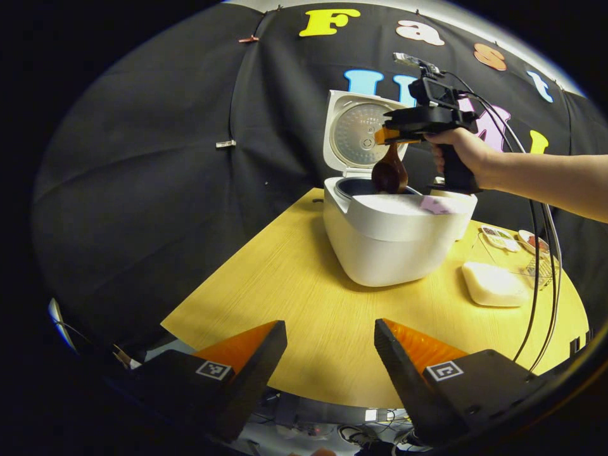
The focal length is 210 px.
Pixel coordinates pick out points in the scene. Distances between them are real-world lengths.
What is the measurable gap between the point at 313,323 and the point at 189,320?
216mm

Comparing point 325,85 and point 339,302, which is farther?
point 325,85

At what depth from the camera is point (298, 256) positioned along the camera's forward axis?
17.76 inches

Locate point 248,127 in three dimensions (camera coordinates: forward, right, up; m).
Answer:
(0.776, -0.258, 0.502)

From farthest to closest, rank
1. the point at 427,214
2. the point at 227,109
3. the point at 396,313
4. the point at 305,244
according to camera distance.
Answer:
the point at 227,109 → the point at 305,244 → the point at 396,313 → the point at 427,214

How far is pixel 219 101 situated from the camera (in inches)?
25.26

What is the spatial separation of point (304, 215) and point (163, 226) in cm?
53.8

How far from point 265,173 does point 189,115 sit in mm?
458

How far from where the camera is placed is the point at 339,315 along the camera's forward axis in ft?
1.00

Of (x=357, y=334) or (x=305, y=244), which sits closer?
(x=357, y=334)

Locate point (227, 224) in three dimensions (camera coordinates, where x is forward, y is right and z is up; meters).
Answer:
(0.909, -0.364, 0.020)

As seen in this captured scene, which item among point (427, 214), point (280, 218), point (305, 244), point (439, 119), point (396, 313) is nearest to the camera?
point (439, 119)

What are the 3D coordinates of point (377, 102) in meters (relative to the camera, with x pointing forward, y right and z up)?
(0.377, 0.164, 0.348)

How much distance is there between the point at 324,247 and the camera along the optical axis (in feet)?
1.57

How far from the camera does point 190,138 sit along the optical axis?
619mm

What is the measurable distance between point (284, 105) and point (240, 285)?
791mm

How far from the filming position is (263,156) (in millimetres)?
836

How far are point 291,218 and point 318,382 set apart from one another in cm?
49.8

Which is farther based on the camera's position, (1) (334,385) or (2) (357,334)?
(2) (357,334)

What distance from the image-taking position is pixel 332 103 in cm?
37.6

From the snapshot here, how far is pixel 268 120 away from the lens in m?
0.76

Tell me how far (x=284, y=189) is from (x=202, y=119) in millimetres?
517

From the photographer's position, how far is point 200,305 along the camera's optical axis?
12.11 inches
